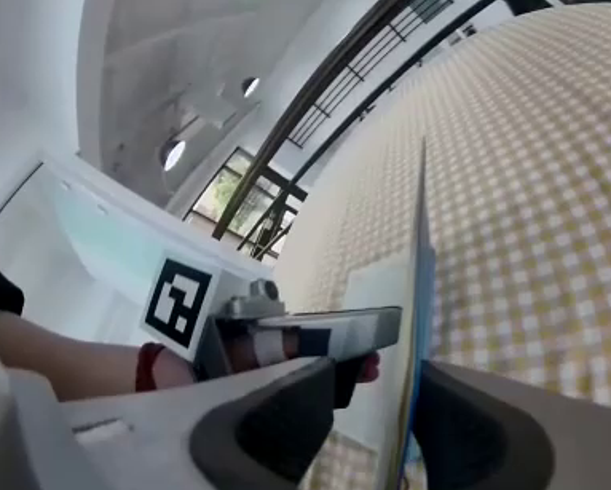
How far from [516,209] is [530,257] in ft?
0.199

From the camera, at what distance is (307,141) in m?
8.862

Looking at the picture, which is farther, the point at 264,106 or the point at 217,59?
the point at 264,106

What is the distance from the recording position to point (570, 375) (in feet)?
0.293

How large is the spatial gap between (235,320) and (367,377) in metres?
0.126

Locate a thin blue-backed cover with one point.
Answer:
(413, 299)

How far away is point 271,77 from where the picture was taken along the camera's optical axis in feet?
24.876

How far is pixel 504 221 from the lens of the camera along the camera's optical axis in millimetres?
192

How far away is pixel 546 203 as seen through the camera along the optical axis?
155 millimetres

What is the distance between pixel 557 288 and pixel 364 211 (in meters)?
0.372

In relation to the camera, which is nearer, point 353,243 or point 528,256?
point 528,256

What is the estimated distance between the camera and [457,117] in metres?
0.340

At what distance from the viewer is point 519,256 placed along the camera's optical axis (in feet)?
0.538

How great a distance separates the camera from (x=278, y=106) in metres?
8.178

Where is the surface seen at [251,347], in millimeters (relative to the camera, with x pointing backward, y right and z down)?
(-173, -42, 74)

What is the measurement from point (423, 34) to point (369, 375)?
9.799 metres

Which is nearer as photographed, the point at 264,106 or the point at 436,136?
the point at 436,136

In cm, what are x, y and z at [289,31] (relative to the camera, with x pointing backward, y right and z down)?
(-664.3, -94.5, -711.1)
